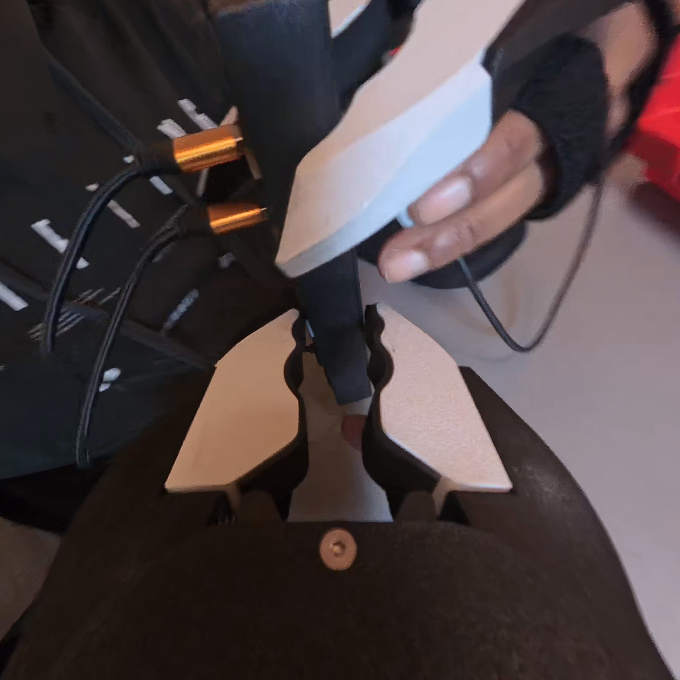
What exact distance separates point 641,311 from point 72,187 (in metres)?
0.387

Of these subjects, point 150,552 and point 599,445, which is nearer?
point 150,552

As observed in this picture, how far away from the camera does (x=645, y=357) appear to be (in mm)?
191

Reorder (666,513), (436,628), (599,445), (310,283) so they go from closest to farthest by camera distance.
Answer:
(436,628) < (310,283) < (666,513) < (599,445)

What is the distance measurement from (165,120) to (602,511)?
0.379 metres

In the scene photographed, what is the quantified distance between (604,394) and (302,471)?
0.650 feet

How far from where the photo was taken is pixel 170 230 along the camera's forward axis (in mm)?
204

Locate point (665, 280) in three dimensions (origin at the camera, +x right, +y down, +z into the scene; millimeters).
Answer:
(228, -42, 217)

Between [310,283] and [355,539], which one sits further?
[310,283]

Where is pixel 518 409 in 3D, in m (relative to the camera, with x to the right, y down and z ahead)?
(0.111, 0.043, 0.194)

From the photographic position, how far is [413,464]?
0.067 meters

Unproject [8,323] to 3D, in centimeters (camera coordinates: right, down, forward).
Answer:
(-19.7, -1.0, 18.3)

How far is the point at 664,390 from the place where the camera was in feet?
0.581

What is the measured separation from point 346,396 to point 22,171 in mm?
239

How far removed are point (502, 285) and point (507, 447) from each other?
0.221 m

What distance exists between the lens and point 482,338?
232 mm

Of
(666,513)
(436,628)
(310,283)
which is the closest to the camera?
(436,628)

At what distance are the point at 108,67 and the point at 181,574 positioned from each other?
1.063 ft

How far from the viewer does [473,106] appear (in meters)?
0.060

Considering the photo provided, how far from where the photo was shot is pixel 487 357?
8.74 inches

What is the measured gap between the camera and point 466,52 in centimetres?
5.8

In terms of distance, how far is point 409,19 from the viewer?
0.343 feet

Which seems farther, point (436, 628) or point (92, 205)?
point (92, 205)
